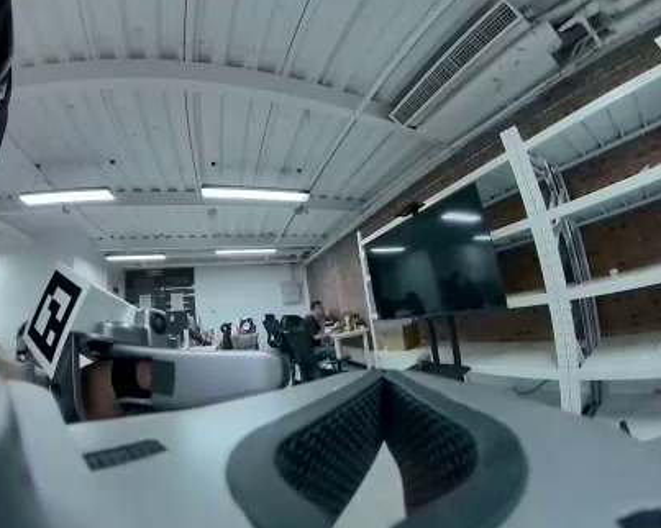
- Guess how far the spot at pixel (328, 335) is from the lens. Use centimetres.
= 363.9
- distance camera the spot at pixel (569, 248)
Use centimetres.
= 117.6
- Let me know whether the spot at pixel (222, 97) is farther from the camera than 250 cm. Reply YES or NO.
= NO
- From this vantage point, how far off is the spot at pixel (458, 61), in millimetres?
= 1243
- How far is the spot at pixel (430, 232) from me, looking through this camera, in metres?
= 1.490
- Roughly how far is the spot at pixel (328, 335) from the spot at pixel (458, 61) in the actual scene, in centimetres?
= 353.5
